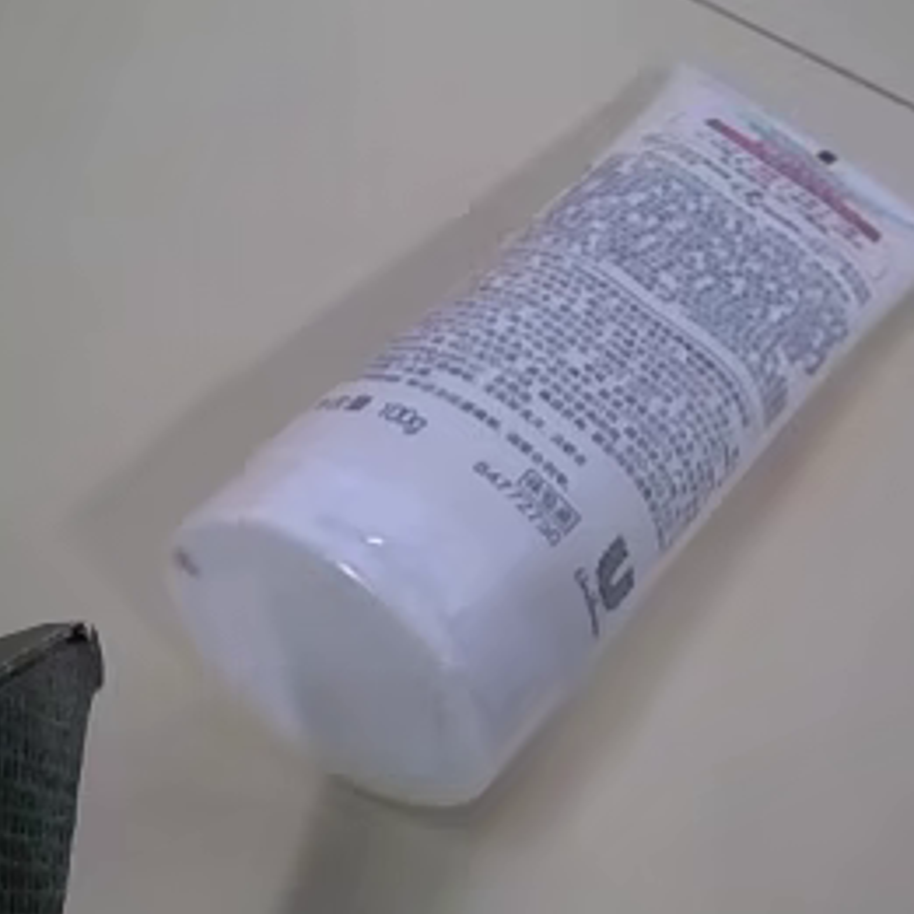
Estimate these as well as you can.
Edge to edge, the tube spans 3.9 cm.
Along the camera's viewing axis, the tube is 14.7 cm out.
